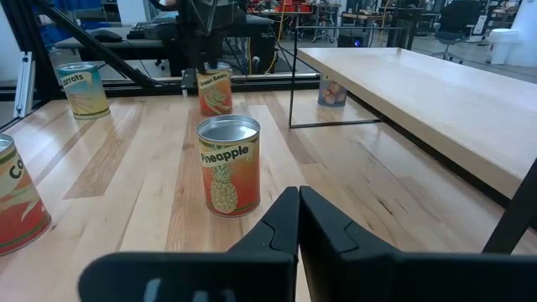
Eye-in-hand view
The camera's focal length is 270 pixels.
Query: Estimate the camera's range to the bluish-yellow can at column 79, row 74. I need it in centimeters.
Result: Maybe 52.1 cm.
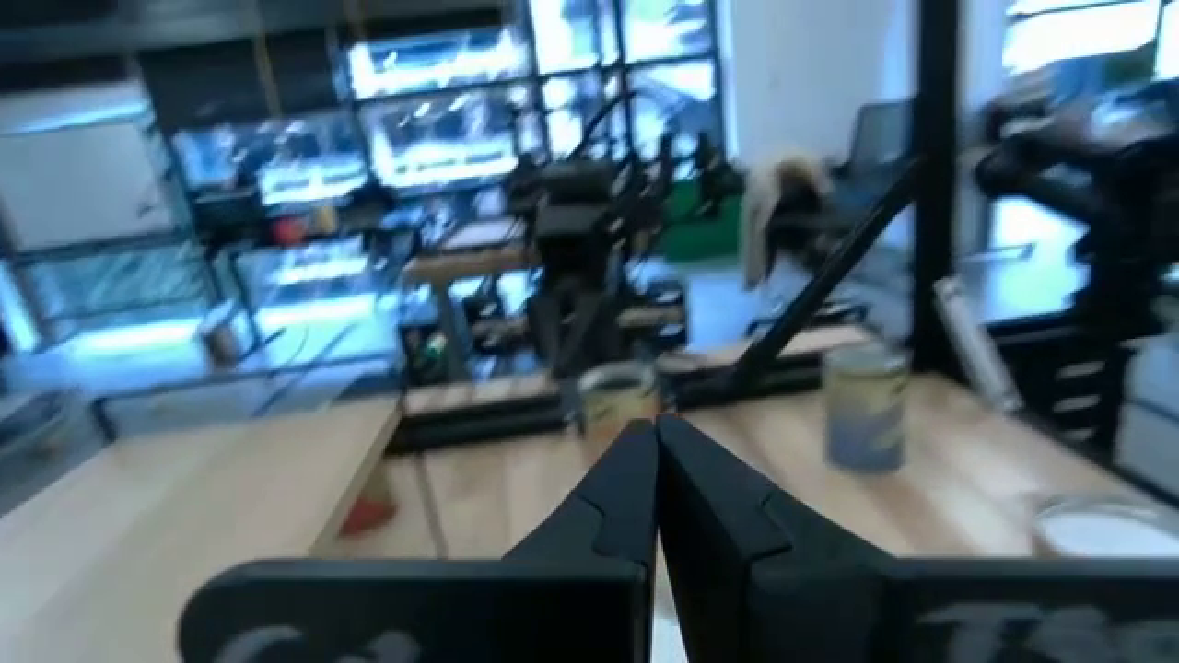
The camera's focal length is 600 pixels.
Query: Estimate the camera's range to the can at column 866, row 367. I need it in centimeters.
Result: Maybe 48.2 cm.
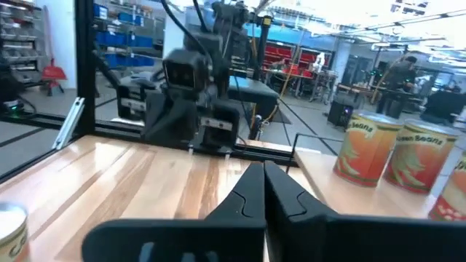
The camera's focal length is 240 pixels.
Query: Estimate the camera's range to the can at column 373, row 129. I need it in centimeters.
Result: Maybe 32.6 cm.
